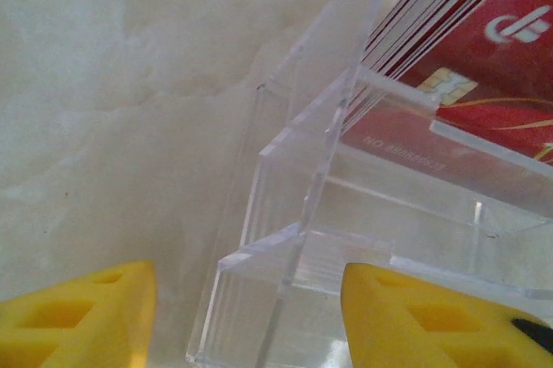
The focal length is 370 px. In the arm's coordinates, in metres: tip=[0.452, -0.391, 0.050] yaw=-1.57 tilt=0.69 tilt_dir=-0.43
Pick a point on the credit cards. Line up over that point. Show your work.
Credit cards: pixel (506, 49)
Going straight down, the gripper lands at: (221, 264)
Gap right in the image ≈ 0.037 m
Gap up in the image ≈ 0.049 m
Image right, in the arm's axes = (cos(yaw), sin(yaw)) = (cos(-1.57), sin(-1.57)) = (0.001, -1.000)
Image up, in the arm's axes = (-sin(yaw), cos(yaw)) = (1.000, 0.001)
Move = gap right × image right + gap up × image up = 0.037 × (0.001, -1.000) + 0.049 × (1.000, 0.001) = (0.049, -0.037) m
Goal = tip + move = (0.452, -0.391) + (0.049, -0.037) = (0.501, -0.428) m
Distance to move = √(0.049² + (-0.037)²) = 0.061 m
Already lined up (within 0.02 m)? 0.061 ≥ 0.02, so no
